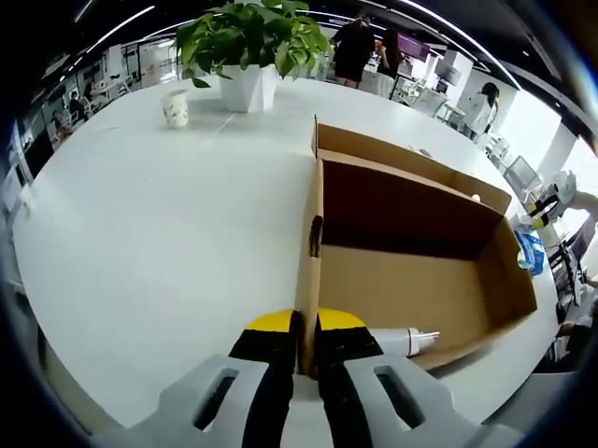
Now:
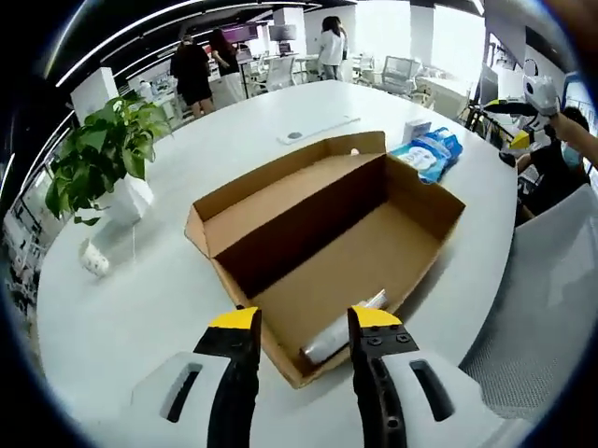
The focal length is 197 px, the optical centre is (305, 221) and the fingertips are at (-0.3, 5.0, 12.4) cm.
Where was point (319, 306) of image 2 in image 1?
[369, 299]
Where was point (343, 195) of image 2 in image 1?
[450, 219]
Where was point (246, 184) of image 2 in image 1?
[370, 148]
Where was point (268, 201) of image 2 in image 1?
[386, 168]
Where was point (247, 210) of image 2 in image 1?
[362, 162]
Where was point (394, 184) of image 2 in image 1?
[494, 249]
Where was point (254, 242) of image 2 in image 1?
[359, 184]
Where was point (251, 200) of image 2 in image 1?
[368, 162]
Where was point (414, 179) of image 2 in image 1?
[513, 257]
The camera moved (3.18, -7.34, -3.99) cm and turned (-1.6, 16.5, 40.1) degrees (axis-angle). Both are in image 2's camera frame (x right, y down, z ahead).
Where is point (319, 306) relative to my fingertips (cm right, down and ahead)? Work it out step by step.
In image 1: (369, 299)
Lens distortion: too large to triangulate
Depth by eye ≈ 23.5 cm
Right of the camera ≈ 1.8 cm
Down from the camera ≈ 10.9 cm
Offset = (right, down, depth) − fingertips = (1.8, 10.9, 23.5) − (-0.3, 5.0, 12.4) = (2.1, 5.9, 11.1) cm
Would closing now pinch that exact spot? no
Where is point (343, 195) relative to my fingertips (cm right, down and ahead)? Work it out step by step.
In image 1: (450, 219)
Lens distortion: too large to triangulate
Depth by eye ≈ 27.3 cm
Right of the camera = (x − centre x) × depth / focal length = (343 − 305) × 27.3 / 197 = 5.3 cm
Down from the camera = (y − centre y) × depth / focal length = (195 − 221) × 27.3 / 197 = -3.6 cm
Offset = (right, down, depth) − fingertips = (5.3, -3.6, 27.3) − (-0.3, 5.0, 12.4) = (5.6, -8.6, 14.9) cm
Would closing now pinch that exact spot? no
